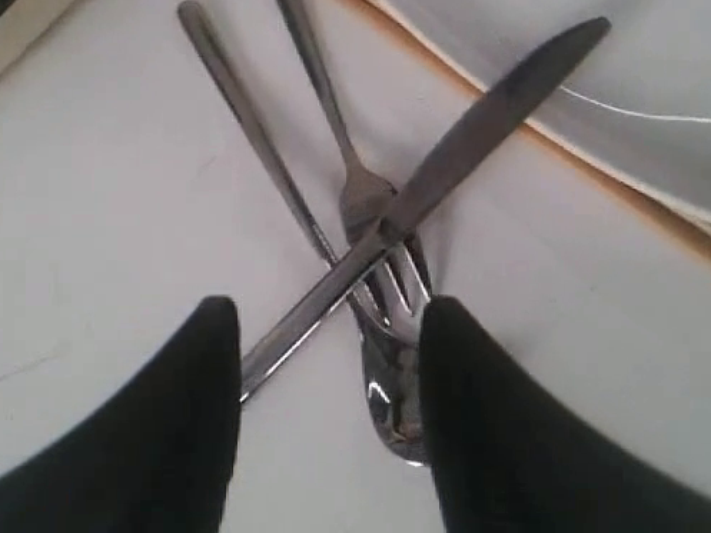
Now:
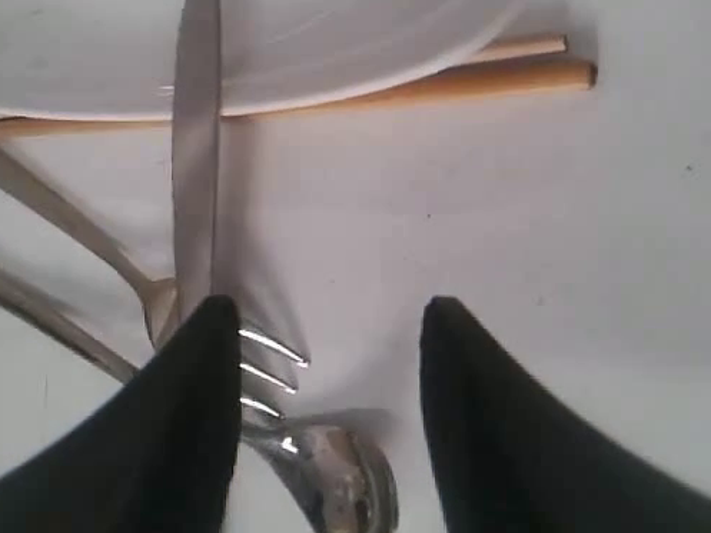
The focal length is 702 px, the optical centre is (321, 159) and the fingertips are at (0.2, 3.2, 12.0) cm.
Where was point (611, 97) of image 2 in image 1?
out of view
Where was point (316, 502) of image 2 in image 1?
[397, 398]
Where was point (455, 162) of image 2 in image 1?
[630, 273]
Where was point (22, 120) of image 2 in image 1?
out of view
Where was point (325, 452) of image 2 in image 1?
[413, 371]
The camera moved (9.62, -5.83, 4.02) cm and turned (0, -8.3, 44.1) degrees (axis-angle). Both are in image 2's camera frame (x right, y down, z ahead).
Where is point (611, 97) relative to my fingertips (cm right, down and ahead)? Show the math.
In image 1: out of view, so can't triangulate
Estimated depth ≈ 16.0 cm
Right of the camera = (x - centre x) × depth / focal length = (611 - 321) × 16.0 / 702 = 6.6 cm
Down from the camera = (y - centre y) × depth / focal length = (97 - 159) × 16.0 / 702 = -1.4 cm
Offset = (right, down, depth) - fingertips = (6.6, -1.4, 16.0) - (0.2, 3.2, 12.0) = (6.4, -4.6, 4.0) cm
Would the fingertips close on that exact spot? no
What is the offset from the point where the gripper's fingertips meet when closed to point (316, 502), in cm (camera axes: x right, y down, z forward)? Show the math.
In image 1: (397, 398)
Lens distortion: small
With the camera's turn undone = (397, 398) rotated by (0, 8.3, -44.1) degrees = (646, 244)
Parallax in x = 646 - 316 = 330 px
Pixels from centre = 646 - 321 = 325 px
Depth = (focal length × move right - pixels from centre × move ahead) / parallax = (702 × 9.62 - 325 × 4.02) / 330 = (6753.24 - 1306.5) / 330 = 5446.74 / 330 = 16.5 cm
Right of the camera = (x - centre x) × depth / focal length = (316 - 321) × 16.5 / 702 = -0.1 cm
Down from the camera = (y - centre y) × depth / focal length = (502 - 159) × 16.5 / 702 = 8.1 cm
Offset = (right, down, depth) - fingertips = (-0.1, 8.1, 16.5) - (0.2, 3.2, 12.0) = (-0.3, 4.9, 4.5) cm
Would the fingertips close on that exact spot? no
